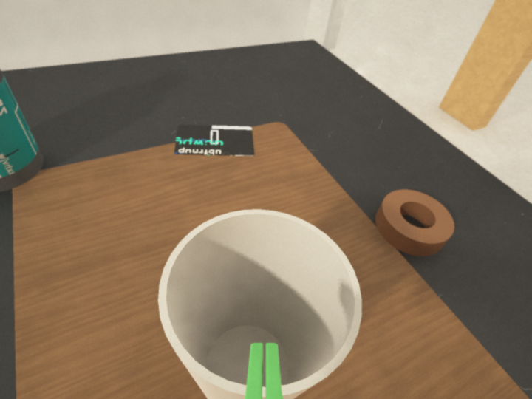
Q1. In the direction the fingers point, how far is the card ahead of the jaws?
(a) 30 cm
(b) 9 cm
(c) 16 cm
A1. a

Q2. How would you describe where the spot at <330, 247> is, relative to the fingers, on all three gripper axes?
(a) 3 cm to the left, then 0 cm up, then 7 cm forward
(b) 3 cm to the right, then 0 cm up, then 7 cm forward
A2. b

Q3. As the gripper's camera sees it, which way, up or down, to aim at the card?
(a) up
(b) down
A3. a

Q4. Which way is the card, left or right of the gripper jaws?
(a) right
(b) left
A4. b

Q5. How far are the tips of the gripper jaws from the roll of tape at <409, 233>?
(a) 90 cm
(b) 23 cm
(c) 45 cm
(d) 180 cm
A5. b

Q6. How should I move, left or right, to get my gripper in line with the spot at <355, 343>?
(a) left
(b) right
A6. b

